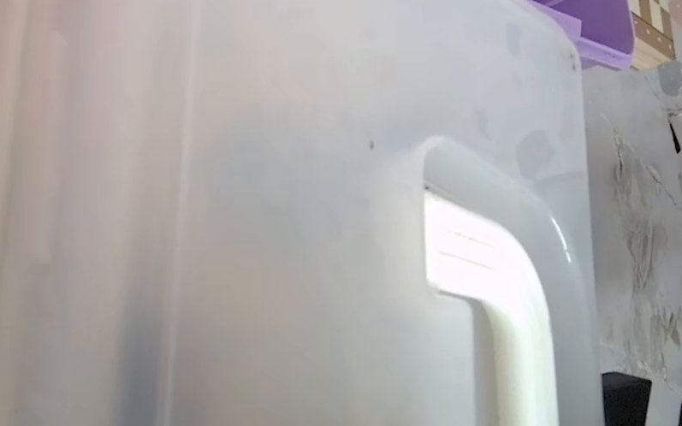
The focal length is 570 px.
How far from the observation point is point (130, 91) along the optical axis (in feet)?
0.280

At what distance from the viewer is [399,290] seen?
142mm

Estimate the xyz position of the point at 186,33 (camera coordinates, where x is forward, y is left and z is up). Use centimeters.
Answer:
(9.2, 2.6, 2.8)

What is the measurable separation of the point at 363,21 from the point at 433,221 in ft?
0.165

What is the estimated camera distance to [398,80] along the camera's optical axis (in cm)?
12.5

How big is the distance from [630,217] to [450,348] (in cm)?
45.8

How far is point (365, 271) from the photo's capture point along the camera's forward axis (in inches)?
5.39

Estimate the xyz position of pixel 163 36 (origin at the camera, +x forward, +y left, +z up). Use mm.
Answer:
(89, 29, 27)

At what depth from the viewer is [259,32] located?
0.339 ft

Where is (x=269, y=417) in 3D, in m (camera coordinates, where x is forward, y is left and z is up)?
(0.119, 0.016, -0.039)

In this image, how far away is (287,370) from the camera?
12.2cm

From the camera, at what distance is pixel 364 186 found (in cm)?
12.1

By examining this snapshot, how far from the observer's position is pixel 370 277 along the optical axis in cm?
13.7

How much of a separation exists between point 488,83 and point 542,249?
0.047m

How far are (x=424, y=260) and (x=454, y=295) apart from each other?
1.2cm

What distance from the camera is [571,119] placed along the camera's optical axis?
0.554ft

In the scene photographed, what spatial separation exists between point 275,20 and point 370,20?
0.079 ft
